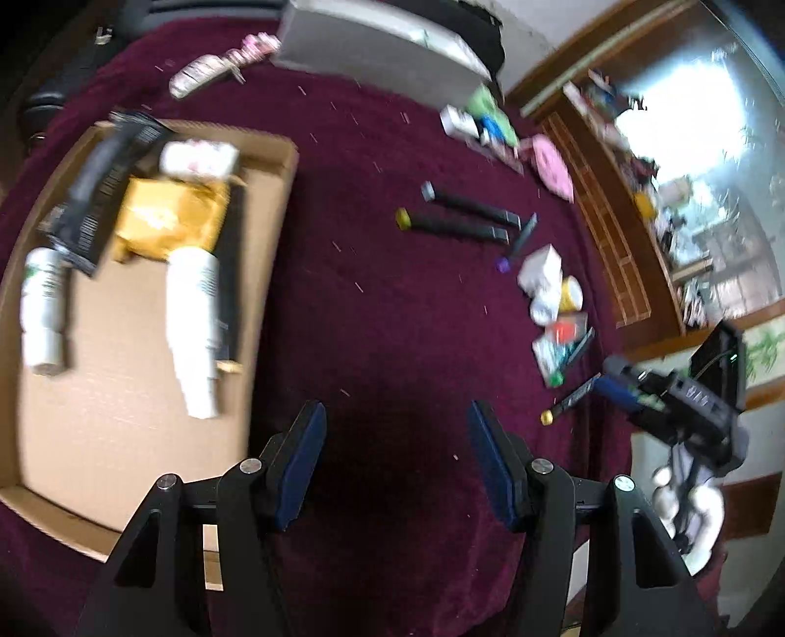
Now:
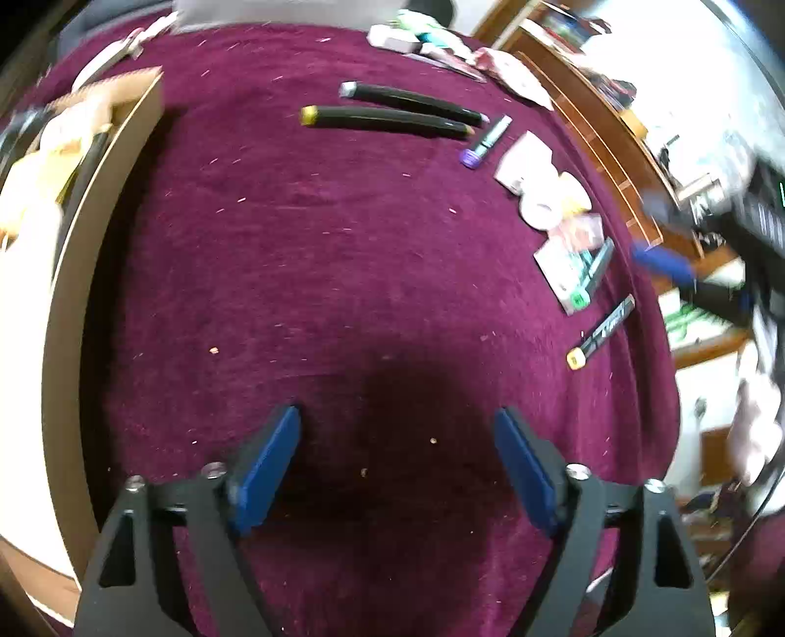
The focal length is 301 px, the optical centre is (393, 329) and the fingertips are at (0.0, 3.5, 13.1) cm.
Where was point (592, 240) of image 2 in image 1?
[576, 333]
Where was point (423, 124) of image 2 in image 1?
[476, 233]
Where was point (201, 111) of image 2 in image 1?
[320, 188]
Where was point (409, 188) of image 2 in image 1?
[461, 291]
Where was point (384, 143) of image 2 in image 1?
[449, 250]
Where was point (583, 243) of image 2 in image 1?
[569, 336]
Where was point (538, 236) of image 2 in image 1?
[538, 330]
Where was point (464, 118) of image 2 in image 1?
[505, 224]
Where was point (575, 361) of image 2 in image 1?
[545, 419]
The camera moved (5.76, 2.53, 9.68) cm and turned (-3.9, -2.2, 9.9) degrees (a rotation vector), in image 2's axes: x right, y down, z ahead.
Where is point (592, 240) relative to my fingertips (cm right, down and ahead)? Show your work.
Match in image 1: (576, 333)
Lens distortion: too large to triangulate
Depth ~ 21.9 cm
Right of the camera ~ 18.0 cm
Down from the camera ~ -8.1 cm
From the fingertips = (right, down, depth) - fingertips = (18.0, -8.1, 21.9) - (0.0, 3.5, 13.1) = (18.0, -11.6, 8.8) cm
Between the fingers? no
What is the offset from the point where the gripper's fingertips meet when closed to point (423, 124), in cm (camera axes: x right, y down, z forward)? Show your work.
Match in image 1: (476, 233)
Lens distortion: too large to triangulate
Depth ~ 19.6 cm
Right of the camera ~ 2.4 cm
Down from the camera ~ -16.2 cm
From the fingertips = (right, down, depth) - fingertips = (2.4, -16.2, 19.6) - (0.0, 3.5, 13.1) = (2.4, -19.7, 6.5) cm
Between the fingers? no
